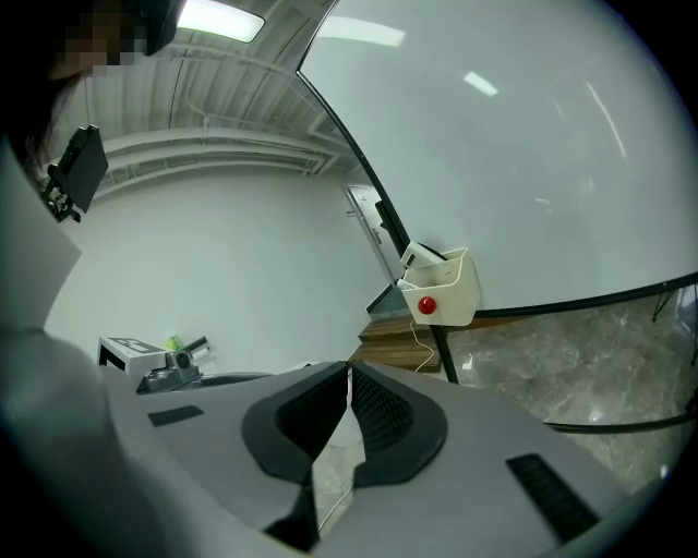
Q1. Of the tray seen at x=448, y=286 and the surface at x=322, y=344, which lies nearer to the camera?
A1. That's the tray seen at x=448, y=286.

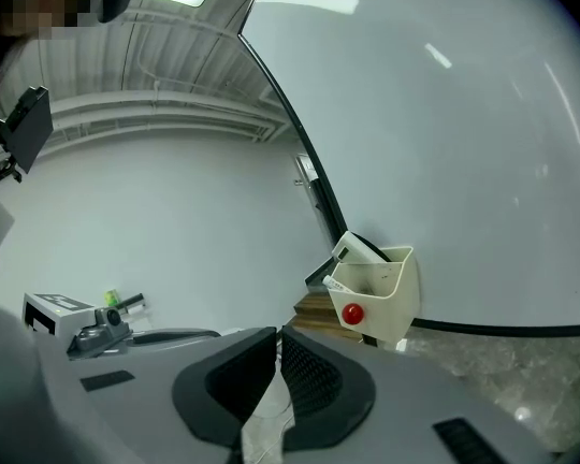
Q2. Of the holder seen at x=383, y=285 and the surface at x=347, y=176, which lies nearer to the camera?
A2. That's the holder seen at x=383, y=285.

